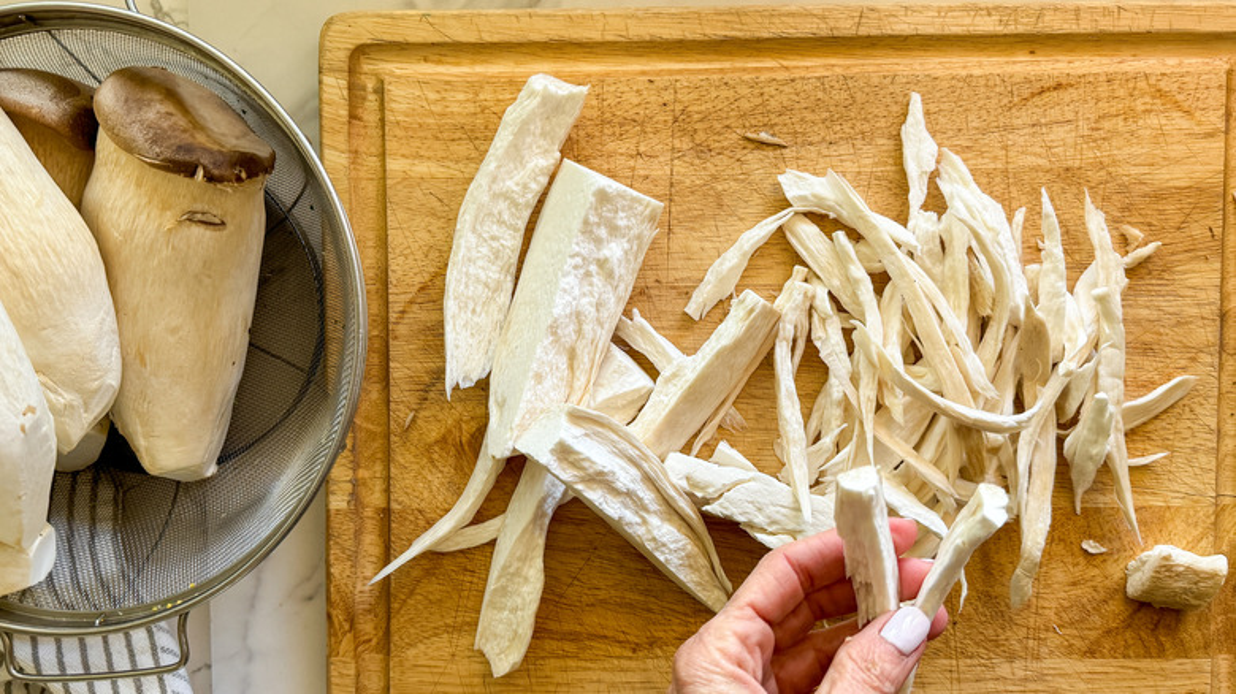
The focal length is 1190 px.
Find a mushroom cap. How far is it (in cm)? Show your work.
Position in the image: (179, 127)
Edge pixels: (99, 89), (273, 168)
Span in pixels = sqrt((273 - 99)**2 + (168 - 89)**2) = 191 px
Actual span ~ 6.5 cm
Distance from the camera = focal length * actual span / span in pixels = 1190 * 6.5 / 191 = 40.5 cm
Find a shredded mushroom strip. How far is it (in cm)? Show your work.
Position in the image: (867, 542)
Edge pixels: (854, 469), (878, 615)
Span in pixels = sqrt((878 - 854)**2 + (615 - 469)**2) = 148 px
Actual span ~ 4.7 cm
Distance from the camera = focal length * actual span / span in pixels = 1190 * 4.7 / 148 = 37.8 cm
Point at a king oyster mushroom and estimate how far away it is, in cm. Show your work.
Position in the image: (178, 257)
Edge pixels: (165, 70), (184, 479)
Span in pixels = sqrt((184 - 165)**2 + (479 - 70)**2) = 409 px
Actual span ~ 14.3 cm
Distance from the camera = focal length * actual span / span in pixels = 1190 * 14.3 / 409 = 41.6 cm
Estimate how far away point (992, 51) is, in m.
0.482
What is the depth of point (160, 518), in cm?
47.0
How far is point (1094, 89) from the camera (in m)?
0.479
